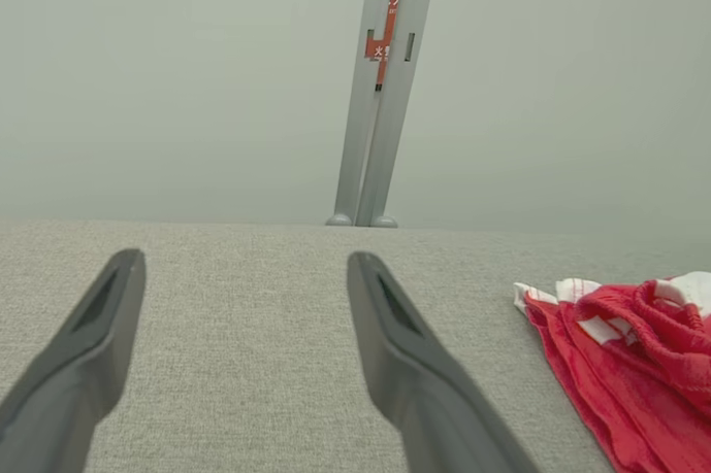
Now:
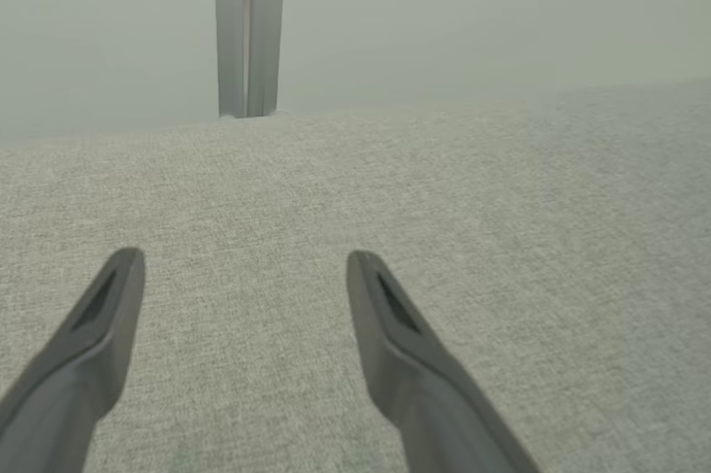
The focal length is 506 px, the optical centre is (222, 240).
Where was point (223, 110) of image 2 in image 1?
[336, 213]
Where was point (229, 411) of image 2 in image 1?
[367, 421]
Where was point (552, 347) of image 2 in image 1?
[580, 422]
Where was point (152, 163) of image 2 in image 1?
[305, 257]
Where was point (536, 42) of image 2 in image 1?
[630, 185]
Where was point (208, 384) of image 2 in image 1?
[354, 404]
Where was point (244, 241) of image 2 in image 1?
hidden
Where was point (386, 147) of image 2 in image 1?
[480, 270]
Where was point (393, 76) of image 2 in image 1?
[492, 200]
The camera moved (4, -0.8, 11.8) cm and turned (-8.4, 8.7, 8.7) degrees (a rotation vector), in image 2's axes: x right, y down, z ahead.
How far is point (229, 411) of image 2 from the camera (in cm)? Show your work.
Same point in image 1: (367, 421)
Lens distortion: small
Without the rotation = (367, 421) rotated by (8.4, -8.7, -8.7) degrees = (301, 320)
Disparity in y = 320 - 411 = -91 px
Pixels from centre = 320 - 240 = 80 px
Depth = (focal length * move down - pixels from centre * move ahead) / disparity = (506 * (-0.8) - 80 * 11.8) / (-91) = (-404.8 - 944) / (-91) = -1348.8 / (-91) = 14.8 cm
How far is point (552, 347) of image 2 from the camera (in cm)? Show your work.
Same point in image 1: (580, 422)
Lens distortion: too large to triangulate
Estimated depth ~ 16.3 cm
